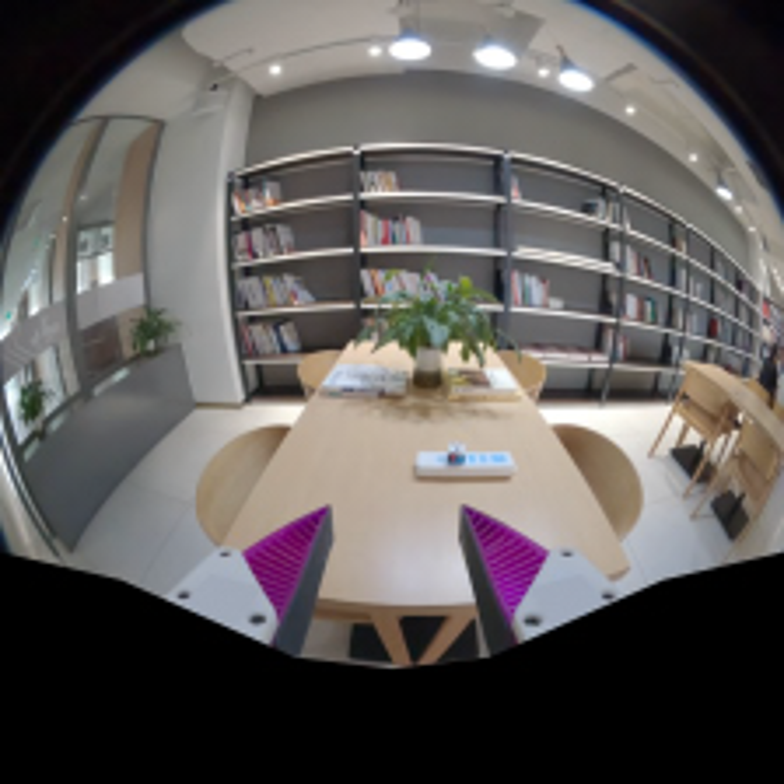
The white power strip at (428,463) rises 1.3 inches from the table.
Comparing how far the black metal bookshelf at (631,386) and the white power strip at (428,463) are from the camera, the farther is the black metal bookshelf.
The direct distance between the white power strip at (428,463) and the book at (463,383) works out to 15.5 inches.
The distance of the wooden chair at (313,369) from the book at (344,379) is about 14.8 inches.
